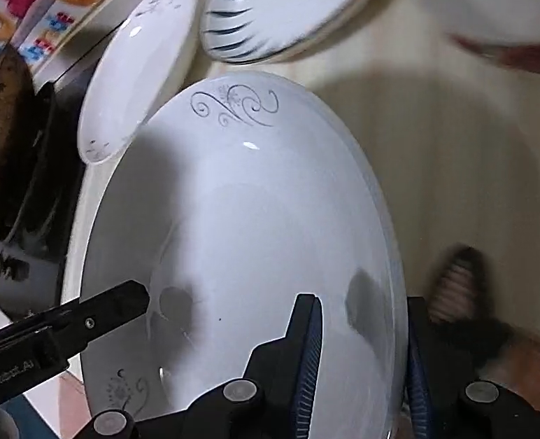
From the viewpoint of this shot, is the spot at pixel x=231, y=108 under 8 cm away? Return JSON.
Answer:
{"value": false}
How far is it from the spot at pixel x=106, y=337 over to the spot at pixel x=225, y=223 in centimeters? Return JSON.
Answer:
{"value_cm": 9.4}
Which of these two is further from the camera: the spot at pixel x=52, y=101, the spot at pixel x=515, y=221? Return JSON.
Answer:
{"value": "spot at pixel x=52, y=101"}
